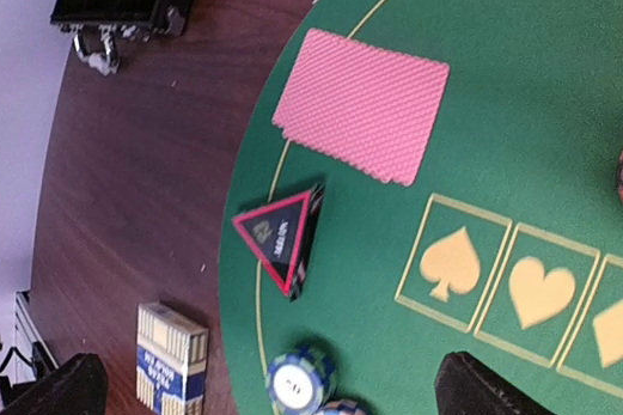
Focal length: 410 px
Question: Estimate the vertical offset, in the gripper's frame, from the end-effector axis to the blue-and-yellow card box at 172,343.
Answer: down 143 mm

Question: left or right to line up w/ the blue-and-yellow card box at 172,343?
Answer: left

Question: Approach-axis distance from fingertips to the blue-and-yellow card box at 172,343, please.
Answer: 138 mm

